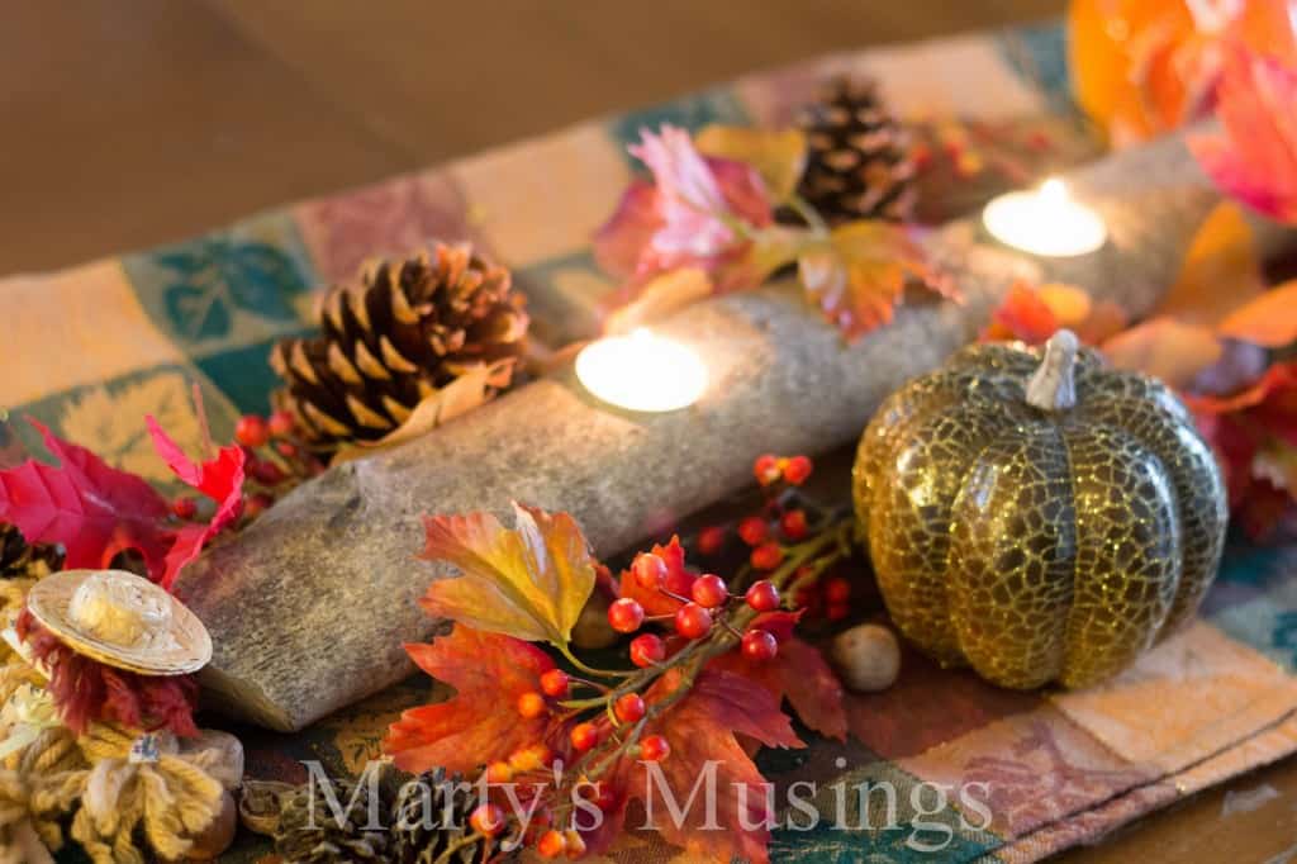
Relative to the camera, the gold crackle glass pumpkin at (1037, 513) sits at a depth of 57 cm.
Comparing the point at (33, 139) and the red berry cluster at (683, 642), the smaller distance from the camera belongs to the red berry cluster at (683, 642).
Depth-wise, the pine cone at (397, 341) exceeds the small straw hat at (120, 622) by 10 cm.
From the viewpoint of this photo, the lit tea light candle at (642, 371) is 64 cm away.
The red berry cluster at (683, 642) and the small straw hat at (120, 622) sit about 14 cm from each other.
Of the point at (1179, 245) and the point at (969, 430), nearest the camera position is the point at (969, 430).
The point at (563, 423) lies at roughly 62 cm from the camera.
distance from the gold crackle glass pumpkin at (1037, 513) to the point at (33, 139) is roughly 45 cm
